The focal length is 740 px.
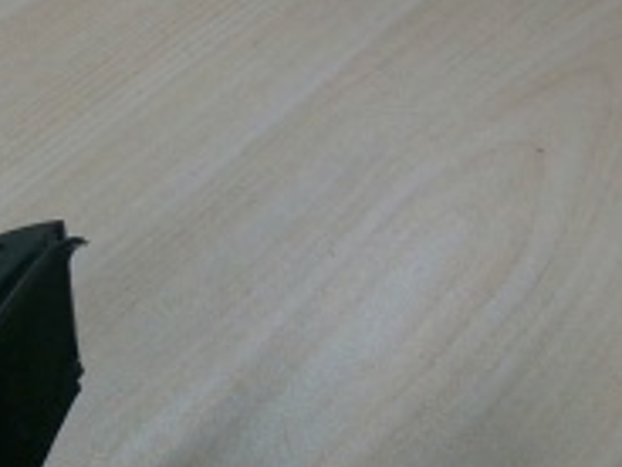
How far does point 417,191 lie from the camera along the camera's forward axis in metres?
0.154

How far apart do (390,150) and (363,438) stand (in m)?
0.064

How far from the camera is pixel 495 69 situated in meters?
0.173

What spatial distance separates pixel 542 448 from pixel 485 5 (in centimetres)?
11.2

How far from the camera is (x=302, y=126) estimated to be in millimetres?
165

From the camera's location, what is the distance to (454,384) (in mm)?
131

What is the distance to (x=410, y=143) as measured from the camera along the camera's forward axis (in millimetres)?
161

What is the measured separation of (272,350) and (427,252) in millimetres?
36

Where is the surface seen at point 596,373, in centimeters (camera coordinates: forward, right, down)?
(13.1, 5.0, 2.5)

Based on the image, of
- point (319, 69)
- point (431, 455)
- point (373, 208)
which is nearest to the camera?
point (431, 455)

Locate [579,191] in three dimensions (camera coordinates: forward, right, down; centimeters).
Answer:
(15.2, 5.6, -0.9)

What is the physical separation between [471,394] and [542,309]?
2.2 cm

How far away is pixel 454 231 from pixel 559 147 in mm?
33

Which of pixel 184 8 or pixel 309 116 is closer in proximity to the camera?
pixel 309 116

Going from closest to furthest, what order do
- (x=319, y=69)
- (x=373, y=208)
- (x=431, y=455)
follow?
(x=431, y=455) → (x=373, y=208) → (x=319, y=69)

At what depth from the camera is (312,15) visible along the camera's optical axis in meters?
0.186

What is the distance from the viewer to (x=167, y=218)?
0.153 meters

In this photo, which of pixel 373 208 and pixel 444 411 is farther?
pixel 373 208

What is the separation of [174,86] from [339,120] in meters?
0.041

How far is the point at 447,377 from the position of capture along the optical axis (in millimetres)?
131

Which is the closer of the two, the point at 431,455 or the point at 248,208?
the point at 431,455

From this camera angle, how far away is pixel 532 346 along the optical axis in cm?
13.4

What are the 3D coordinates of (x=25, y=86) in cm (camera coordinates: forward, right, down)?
(17.7, -7.0, -3.6)
